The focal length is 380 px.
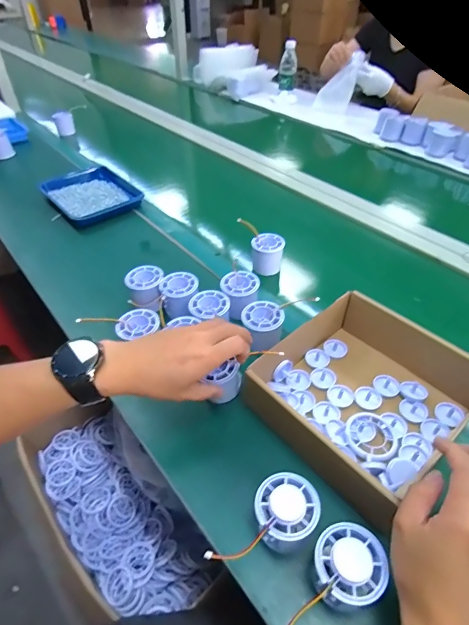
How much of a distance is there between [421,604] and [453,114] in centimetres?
137.4

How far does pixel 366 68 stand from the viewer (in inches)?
48.86

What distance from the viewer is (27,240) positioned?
0.761m

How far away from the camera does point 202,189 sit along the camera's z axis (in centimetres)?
208.3

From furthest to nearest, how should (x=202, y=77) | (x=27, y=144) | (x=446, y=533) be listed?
(x=202, y=77) > (x=27, y=144) > (x=446, y=533)

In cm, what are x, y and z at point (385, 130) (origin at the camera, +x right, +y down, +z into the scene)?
(42.9, -51.7, 108.2)

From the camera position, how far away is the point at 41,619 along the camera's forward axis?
888 millimetres

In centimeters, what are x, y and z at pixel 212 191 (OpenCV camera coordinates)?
(-11.6, -64.2, 202.1)

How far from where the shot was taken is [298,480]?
354mm

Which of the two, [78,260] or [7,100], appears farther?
[7,100]

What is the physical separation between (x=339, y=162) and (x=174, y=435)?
4.371 ft

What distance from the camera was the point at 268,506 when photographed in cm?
33.6

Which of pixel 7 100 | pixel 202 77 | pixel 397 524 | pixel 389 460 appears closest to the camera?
pixel 397 524

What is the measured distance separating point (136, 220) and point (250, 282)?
0.326 m

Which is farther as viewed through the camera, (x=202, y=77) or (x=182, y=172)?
(x=182, y=172)

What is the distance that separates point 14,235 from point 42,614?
34.42 inches

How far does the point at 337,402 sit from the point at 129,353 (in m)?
0.253

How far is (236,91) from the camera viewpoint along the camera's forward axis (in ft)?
4.439

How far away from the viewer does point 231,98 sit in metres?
1.381

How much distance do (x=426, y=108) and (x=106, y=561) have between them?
1.507 metres

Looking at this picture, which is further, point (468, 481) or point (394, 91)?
point (394, 91)

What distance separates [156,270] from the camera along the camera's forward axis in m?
0.575

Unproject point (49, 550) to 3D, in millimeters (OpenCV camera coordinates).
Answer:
(-473, 607, 972)
